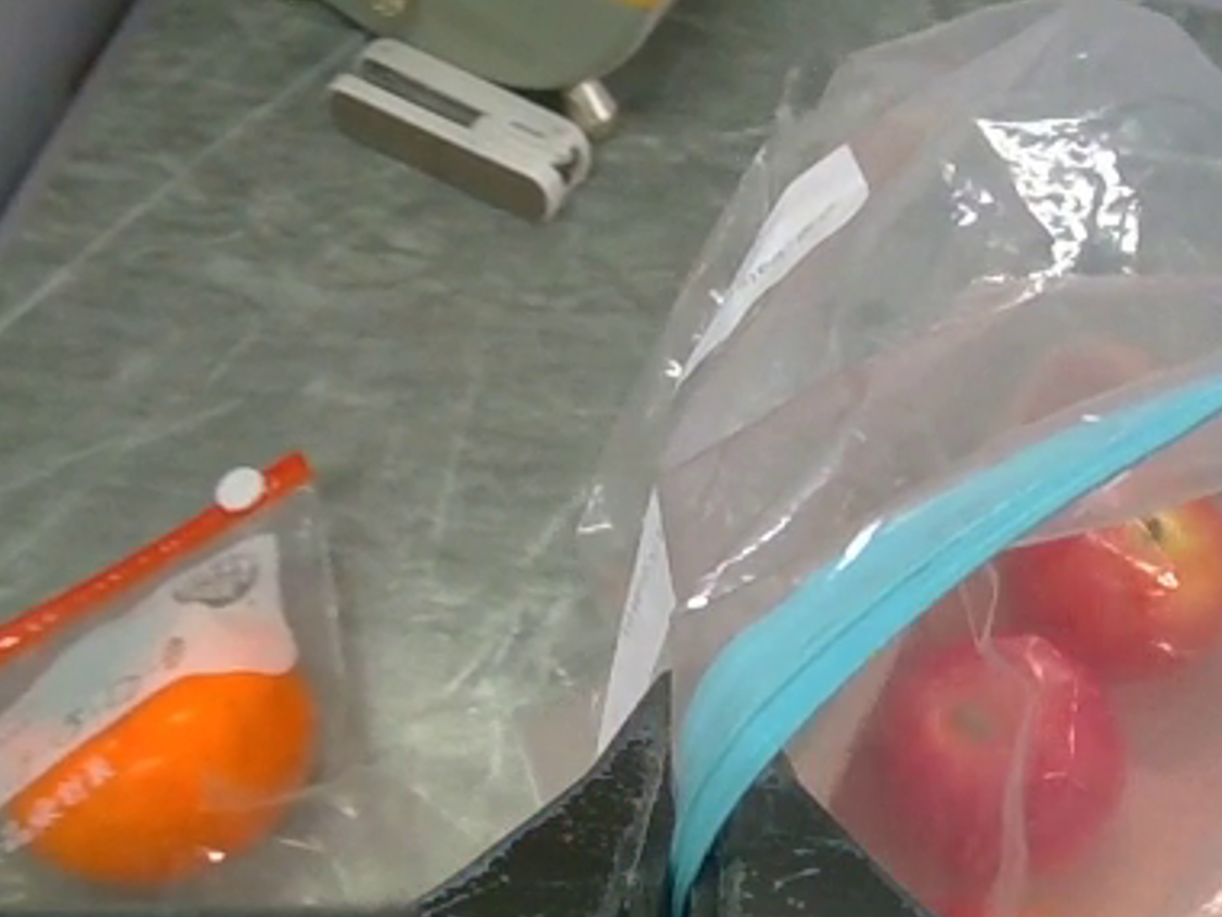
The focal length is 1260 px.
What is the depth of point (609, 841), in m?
0.09
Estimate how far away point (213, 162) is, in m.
0.51
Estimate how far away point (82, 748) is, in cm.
32.9
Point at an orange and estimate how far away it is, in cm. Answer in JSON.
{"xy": [172, 767], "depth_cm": 32.9}
